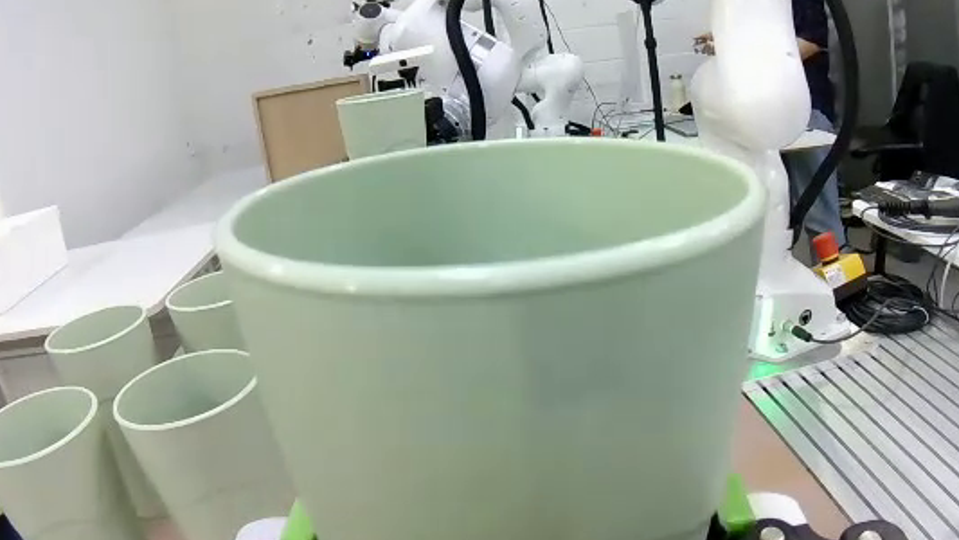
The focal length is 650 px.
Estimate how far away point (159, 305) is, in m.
1.010
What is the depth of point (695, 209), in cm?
10.4
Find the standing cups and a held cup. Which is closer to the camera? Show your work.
Standing cups: at (63, 503), depth ≈ 28.6 cm
Held cup: at (504, 387), depth ≈ 6.5 cm
Comparison: 6.5 < 28.6
Answer: held cup
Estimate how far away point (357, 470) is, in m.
0.075
